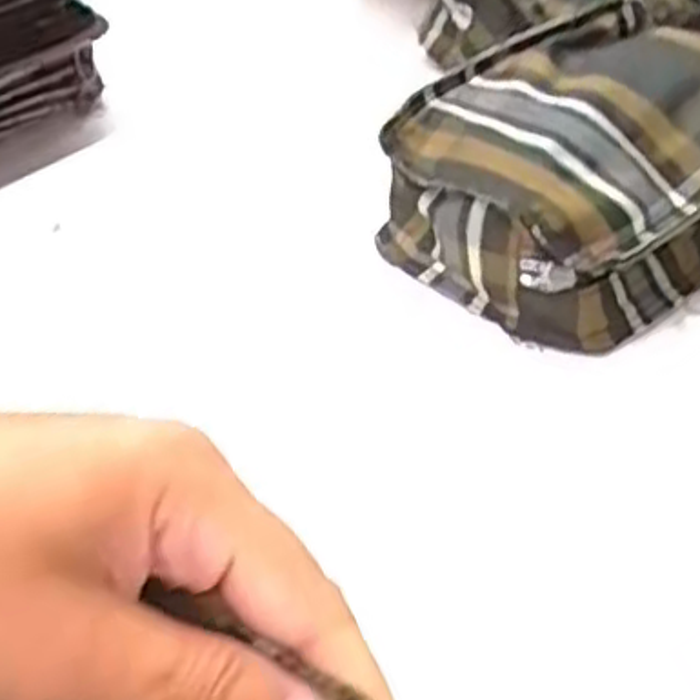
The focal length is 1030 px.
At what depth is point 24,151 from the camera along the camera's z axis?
0.538m

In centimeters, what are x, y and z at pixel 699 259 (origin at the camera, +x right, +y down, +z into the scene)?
(15.5, -4.0, 47.3)

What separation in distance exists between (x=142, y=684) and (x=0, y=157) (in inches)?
15.35

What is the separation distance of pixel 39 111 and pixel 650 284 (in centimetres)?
32.6

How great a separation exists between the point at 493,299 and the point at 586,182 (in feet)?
0.192

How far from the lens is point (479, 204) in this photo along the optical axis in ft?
1.360

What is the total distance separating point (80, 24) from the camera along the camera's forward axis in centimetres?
54.5

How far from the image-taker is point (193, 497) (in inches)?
8.43

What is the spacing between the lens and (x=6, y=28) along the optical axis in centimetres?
51.6

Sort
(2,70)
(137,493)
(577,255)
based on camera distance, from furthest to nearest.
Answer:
(2,70) → (577,255) → (137,493)

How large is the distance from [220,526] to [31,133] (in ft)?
1.287

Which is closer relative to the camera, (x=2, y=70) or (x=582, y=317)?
(x=582, y=317)

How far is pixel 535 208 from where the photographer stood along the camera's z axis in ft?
1.313

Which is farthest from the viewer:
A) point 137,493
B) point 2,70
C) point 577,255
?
point 2,70

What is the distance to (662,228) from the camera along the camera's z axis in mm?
422

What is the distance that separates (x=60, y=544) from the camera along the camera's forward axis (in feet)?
0.651

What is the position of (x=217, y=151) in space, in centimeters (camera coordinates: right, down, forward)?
(-9.3, -13.8, 71.9)

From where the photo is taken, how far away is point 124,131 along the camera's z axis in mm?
579

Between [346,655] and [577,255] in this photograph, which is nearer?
[346,655]

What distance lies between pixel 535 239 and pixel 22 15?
0.295m

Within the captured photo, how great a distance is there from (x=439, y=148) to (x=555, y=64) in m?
0.075

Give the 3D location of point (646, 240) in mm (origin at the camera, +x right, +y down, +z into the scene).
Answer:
(117, -43, 418)

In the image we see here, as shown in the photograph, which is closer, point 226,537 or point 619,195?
point 226,537
